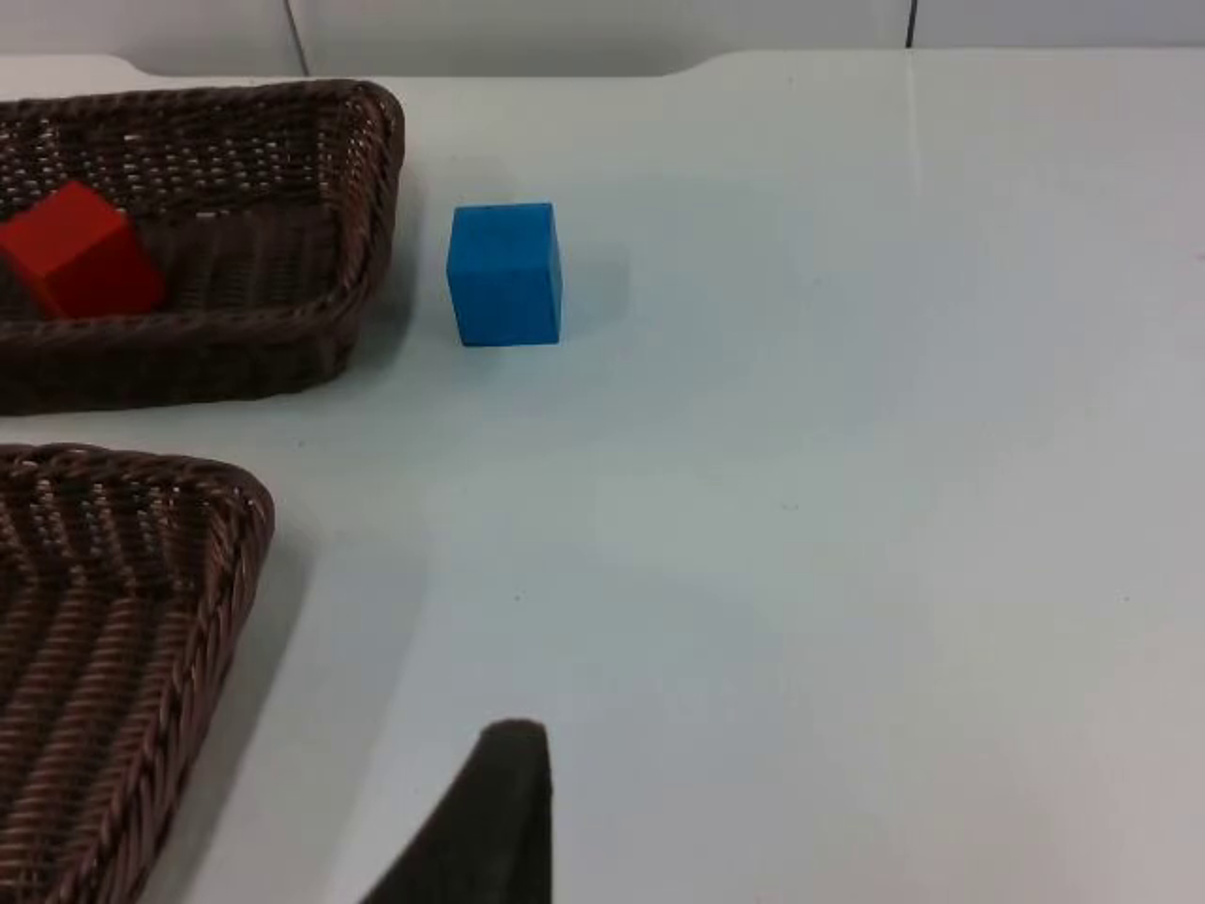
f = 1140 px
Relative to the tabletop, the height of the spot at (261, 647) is 0.0 centimeters.
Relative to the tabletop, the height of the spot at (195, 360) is 3.8 centimeters.
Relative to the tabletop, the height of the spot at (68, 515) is 4.5 centimeters.
